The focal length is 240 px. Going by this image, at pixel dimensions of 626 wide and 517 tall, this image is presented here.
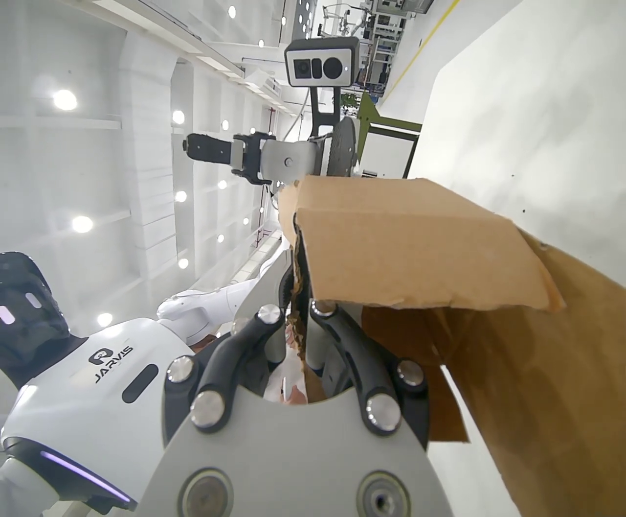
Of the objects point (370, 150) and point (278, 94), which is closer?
point (370, 150)

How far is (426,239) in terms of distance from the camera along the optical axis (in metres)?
0.07

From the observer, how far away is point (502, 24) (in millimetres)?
292

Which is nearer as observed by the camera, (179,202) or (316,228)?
(316,228)

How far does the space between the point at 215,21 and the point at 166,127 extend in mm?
1756

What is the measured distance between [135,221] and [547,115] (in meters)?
4.34

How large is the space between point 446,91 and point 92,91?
12.799ft

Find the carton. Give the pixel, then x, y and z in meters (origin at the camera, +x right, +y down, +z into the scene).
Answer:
(407, 244), at (0.029, 0.002, 0.073)

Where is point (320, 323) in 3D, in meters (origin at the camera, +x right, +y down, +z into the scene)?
(0.002, 0.029, 0.081)

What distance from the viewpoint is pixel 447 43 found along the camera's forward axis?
1715 millimetres

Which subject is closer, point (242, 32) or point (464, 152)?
point (464, 152)

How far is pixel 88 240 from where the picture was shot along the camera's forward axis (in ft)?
9.60

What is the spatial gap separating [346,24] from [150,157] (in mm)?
3383

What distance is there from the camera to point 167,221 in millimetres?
3754

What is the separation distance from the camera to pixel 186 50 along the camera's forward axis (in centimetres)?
296.8

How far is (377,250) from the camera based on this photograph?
7.2 centimetres

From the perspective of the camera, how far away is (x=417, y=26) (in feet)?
8.25

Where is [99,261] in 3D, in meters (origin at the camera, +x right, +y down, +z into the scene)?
(-3.097, 0.332, 3.105)
